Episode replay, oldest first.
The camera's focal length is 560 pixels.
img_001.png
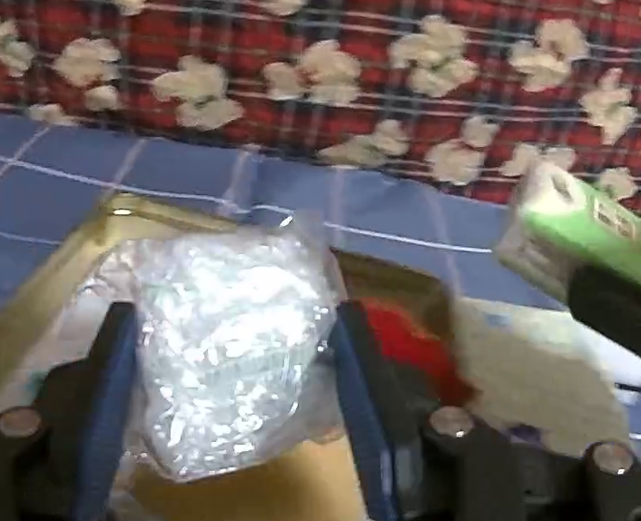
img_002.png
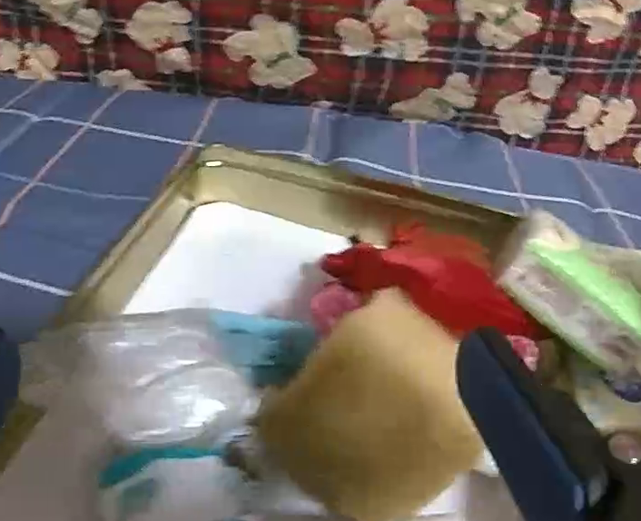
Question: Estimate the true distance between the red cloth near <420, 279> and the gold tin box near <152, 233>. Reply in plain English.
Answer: Straight line: 139 millimetres.

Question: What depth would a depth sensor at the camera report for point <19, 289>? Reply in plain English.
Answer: The depth is 260 millimetres.

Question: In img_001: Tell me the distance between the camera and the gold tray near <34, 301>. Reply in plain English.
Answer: It's about 235 millimetres away.

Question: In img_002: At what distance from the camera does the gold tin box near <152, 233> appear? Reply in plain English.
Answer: The camera is 268 millimetres from the gold tin box near <152, 233>.

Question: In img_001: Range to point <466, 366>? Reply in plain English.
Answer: Estimated at 248 millimetres.

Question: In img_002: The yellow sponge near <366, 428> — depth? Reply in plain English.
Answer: 169 millimetres.

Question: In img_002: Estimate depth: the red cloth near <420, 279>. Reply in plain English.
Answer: The camera is 202 millimetres from the red cloth near <420, 279>.

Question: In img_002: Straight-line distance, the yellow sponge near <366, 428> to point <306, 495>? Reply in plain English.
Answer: It's about 39 millimetres.

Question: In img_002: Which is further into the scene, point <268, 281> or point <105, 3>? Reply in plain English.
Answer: Point <105, 3> sits farther back.

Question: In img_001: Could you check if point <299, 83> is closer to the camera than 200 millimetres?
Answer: No.

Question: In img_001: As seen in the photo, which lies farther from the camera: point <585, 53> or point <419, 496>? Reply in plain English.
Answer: point <585, 53>

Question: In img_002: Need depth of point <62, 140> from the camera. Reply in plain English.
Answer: It's 386 millimetres away.

